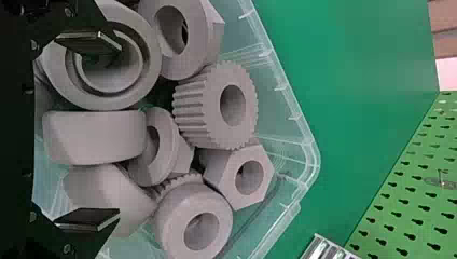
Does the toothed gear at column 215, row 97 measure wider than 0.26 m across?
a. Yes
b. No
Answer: b
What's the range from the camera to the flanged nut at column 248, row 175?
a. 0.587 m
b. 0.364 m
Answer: b
